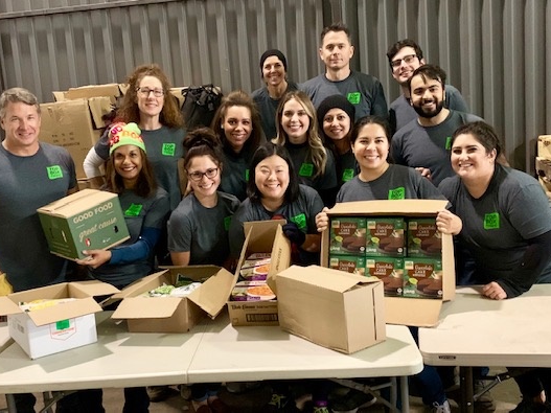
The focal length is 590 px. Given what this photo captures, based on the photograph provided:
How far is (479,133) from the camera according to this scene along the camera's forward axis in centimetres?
248

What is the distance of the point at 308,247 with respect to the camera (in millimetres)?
2640

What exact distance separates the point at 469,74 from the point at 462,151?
6.67 ft

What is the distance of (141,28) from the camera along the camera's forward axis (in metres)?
4.39

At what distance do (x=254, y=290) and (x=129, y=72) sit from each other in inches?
108

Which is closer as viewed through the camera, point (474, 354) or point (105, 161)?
point (474, 354)

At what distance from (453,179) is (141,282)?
1415mm

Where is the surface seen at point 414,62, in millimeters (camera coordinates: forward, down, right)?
(3499, -847, 815)

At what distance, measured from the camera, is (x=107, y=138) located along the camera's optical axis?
302 cm

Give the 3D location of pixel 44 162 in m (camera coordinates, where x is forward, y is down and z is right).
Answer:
(2.58, -0.19, -1.02)

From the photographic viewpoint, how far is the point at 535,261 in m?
2.40

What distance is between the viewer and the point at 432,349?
6.59ft

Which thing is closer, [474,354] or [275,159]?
[474,354]

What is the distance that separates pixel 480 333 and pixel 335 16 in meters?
2.83

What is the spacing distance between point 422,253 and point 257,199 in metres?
0.78

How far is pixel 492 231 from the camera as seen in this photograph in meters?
2.47

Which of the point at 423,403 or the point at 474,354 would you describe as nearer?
the point at 474,354

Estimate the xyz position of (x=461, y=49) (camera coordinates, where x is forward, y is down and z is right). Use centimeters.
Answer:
(425, -111, 132)

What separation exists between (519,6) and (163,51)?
255cm

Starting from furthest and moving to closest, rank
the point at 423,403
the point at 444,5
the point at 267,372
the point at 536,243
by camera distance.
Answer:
the point at 444,5
the point at 423,403
the point at 536,243
the point at 267,372

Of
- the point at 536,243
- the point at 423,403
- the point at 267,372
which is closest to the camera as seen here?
the point at 267,372

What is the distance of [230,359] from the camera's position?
198 cm

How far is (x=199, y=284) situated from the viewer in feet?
7.90
